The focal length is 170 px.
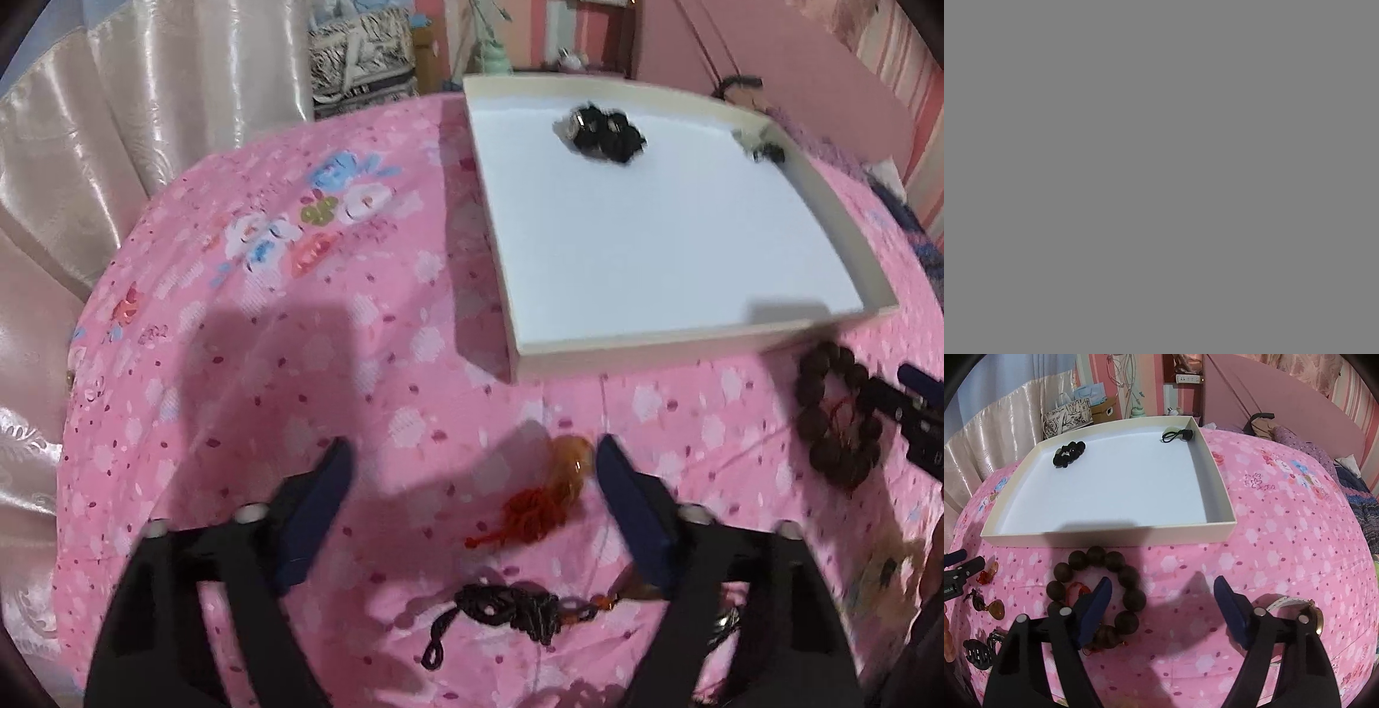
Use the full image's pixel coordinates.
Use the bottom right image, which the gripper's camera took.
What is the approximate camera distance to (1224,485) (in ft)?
0.49

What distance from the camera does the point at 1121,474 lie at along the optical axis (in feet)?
0.70

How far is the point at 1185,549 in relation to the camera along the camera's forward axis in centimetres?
15.6

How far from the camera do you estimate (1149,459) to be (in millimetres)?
229

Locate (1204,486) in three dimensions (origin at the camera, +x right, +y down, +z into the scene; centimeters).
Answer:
(5.1, -5.6, 19.3)

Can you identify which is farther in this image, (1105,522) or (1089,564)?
(1105,522)

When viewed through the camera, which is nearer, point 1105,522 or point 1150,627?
point 1150,627

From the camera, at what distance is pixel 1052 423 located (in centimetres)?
53.2

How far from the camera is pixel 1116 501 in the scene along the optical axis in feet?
0.62

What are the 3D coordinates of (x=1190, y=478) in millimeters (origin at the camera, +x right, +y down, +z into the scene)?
(37, -68, 204)

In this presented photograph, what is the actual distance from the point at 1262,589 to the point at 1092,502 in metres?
0.21

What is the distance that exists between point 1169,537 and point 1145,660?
107mm

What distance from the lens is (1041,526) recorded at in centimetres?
17.7

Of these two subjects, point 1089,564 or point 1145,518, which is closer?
point 1089,564

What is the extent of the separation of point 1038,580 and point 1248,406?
1.19m

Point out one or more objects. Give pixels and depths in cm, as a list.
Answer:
- pink bedspread [1284, 544]: 14.6 cm

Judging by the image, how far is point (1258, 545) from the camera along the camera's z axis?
15.0 centimetres

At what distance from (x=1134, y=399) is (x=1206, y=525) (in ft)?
3.61
